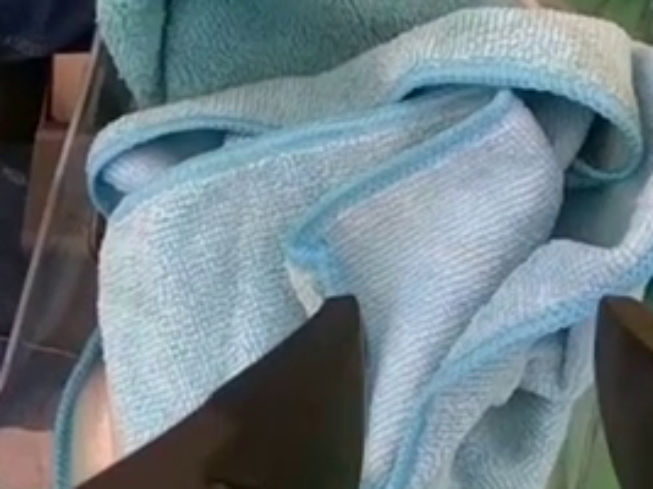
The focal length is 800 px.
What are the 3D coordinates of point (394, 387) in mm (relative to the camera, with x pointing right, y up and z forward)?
(17, -35, 196)

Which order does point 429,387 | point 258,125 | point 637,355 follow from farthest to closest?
point 258,125, point 429,387, point 637,355

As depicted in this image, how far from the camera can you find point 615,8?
30.0 cm

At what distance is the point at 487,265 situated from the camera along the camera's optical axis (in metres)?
0.203

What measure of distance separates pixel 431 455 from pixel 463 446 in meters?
0.012

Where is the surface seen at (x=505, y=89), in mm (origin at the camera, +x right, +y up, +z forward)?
(44, 38, 192)

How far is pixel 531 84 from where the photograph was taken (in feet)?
0.616

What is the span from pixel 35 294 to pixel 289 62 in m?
0.107

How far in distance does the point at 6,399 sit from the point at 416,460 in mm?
124

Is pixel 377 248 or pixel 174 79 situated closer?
pixel 377 248

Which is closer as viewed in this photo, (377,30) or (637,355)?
(637,355)

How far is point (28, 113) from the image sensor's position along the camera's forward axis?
55.9 centimetres

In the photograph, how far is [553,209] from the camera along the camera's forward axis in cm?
20.6

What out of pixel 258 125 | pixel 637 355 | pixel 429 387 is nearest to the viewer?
pixel 637 355

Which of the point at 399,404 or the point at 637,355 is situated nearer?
the point at 637,355

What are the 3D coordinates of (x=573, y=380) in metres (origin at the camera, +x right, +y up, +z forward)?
(0.065, -0.036, 0.204)

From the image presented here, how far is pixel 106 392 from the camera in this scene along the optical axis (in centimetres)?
22.9

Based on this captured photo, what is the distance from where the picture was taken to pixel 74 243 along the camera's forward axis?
0.271 meters

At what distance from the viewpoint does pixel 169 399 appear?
0.215m

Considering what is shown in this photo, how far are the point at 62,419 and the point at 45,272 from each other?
0.052 m

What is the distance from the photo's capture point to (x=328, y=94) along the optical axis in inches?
9.05

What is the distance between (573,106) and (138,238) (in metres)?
0.119

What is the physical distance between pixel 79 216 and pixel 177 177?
0.067 meters
